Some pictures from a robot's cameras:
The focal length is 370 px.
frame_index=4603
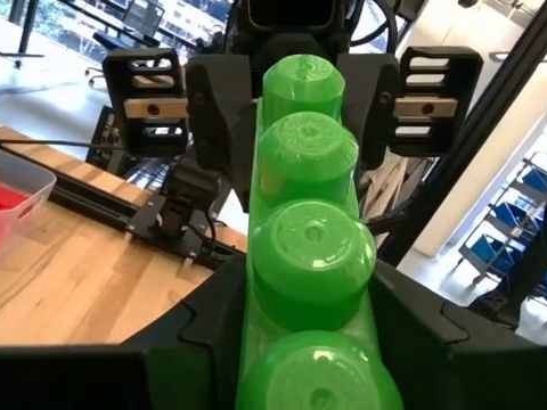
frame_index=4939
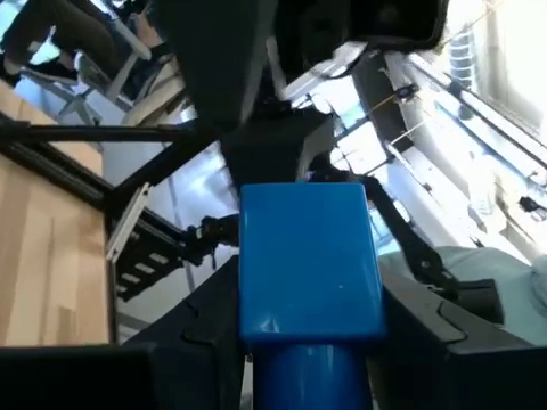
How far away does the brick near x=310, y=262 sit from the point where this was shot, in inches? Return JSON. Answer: {"answer_in": 3.3}
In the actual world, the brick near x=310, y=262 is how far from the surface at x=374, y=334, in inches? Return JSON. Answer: {"answer_in": 0.8}
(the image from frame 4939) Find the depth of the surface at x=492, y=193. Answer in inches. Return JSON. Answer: {"answer_in": 163.6}
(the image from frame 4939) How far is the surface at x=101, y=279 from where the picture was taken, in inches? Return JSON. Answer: {"answer_in": 22.9}
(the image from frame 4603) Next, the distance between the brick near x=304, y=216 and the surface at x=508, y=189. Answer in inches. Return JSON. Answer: {"answer_in": 191.9}
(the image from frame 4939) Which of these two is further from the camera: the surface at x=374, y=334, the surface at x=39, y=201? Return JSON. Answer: {"answer": "surface at x=39, y=201"}
